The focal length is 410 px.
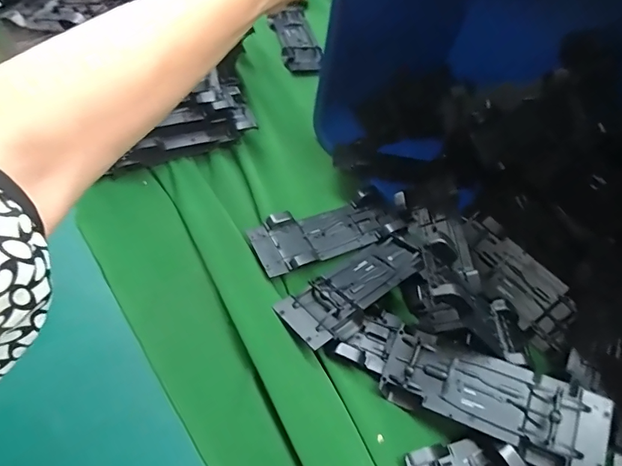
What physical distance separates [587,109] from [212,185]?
1.668 feet

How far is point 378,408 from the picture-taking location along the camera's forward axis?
16.25 inches

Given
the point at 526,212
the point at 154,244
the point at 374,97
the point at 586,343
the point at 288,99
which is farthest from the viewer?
the point at 288,99

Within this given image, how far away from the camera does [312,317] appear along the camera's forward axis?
42.7cm

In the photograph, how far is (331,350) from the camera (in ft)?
1.387

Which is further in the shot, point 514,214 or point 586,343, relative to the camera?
point 514,214

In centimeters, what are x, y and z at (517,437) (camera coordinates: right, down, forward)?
(18.4, 18.2, 36.3)

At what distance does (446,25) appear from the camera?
2.077ft

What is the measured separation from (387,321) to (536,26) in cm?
52.4

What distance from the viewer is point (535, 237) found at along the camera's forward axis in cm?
54.8

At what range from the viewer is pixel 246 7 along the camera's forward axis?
0.294 meters

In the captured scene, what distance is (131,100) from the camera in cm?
24.4

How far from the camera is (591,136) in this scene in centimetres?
49.8

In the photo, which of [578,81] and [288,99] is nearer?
[578,81]

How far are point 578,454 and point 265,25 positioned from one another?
810mm

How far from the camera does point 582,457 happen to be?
1.137 ft

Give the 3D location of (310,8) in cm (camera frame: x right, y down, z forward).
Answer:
(-0.1, -47.5, 87.6)

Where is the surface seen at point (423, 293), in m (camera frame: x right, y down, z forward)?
(0.133, 0.072, 0.483)

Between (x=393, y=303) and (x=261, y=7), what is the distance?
34.1cm

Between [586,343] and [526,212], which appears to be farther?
[526,212]

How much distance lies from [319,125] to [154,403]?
415 millimetres

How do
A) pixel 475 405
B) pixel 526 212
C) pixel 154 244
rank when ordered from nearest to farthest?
1. pixel 475 405
2. pixel 154 244
3. pixel 526 212

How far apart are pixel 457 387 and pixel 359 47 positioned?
50.3 cm
